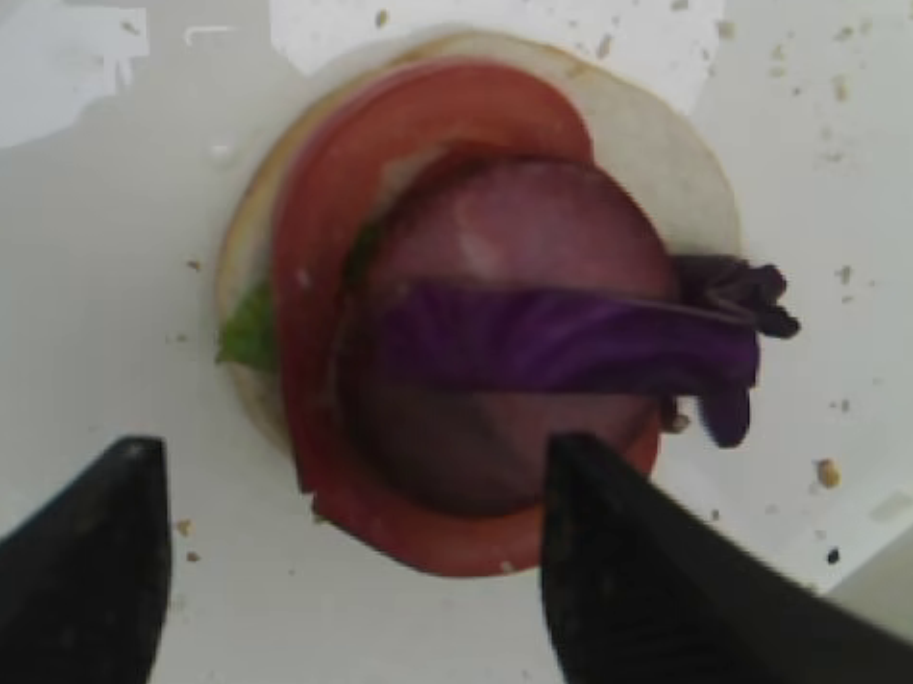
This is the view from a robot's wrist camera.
Query: In the direction the fingers point, how far is the tomato slice seen at column 446, row 104 ahead of the jaws? I need it in inches. Just the number.
Result: 1.8
Query: How far laterally do the gripper fingers have to travel to be aligned with the tomato slice seen at column 446, row 104? I need it in inches.
Result: right: 0.6
